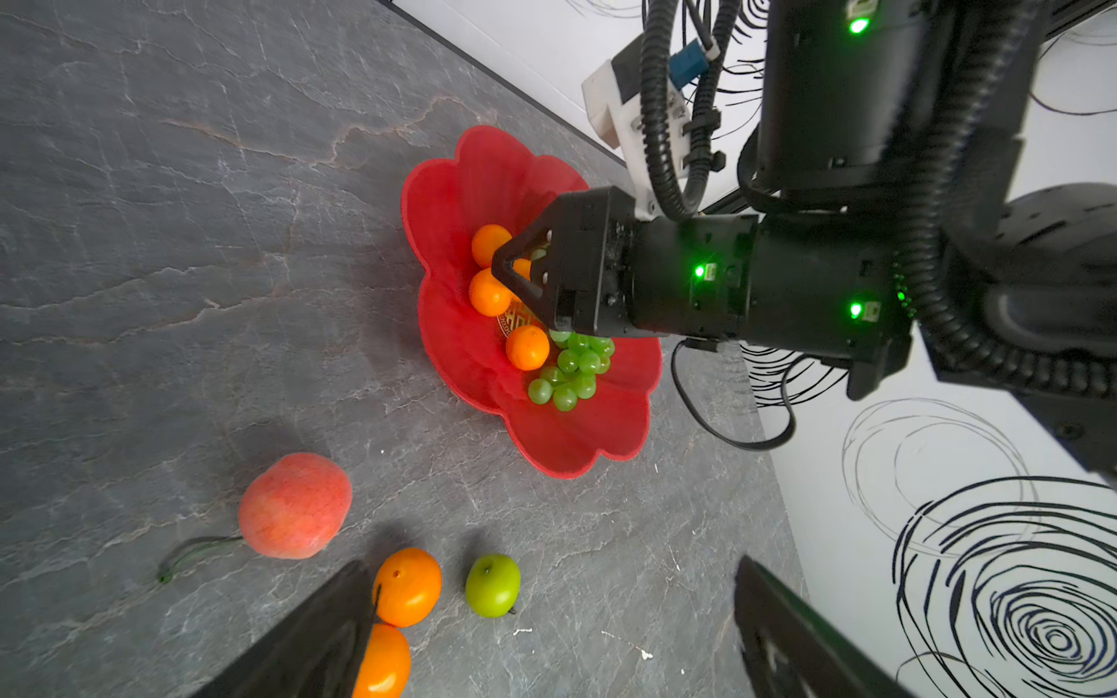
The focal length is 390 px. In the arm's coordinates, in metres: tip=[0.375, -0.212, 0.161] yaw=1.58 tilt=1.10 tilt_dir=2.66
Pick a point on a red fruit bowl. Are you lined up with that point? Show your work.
Red fruit bowl: pixel (498, 182)
Going straight down, the gripper lands at: (342, 566)
Error right in the picture: about 0.053 m
Error up in the picture: about 0.256 m
Picture right, in the arm's axes = (cos(yaw), sin(yaw)) = (cos(1.58), sin(1.58)) = (-0.009, 1.000)
Picture up, in the arm's axes = (-sin(yaw), cos(yaw)) = (-1.000, -0.009)
Move = error right * picture right + error up * picture up = 0.053 * (-0.009, 1.000) + 0.256 * (-1.000, -0.009) = (-0.256, 0.051) m
New position = tip + move = (0.375, -0.212) + (-0.256, 0.051) = (0.119, -0.161) m
Distance to move = sqrt((-0.256)^2 + 0.051^2) = 0.261 m
Lined up (within 0.02 m)? 0.261 >= 0.02, so no
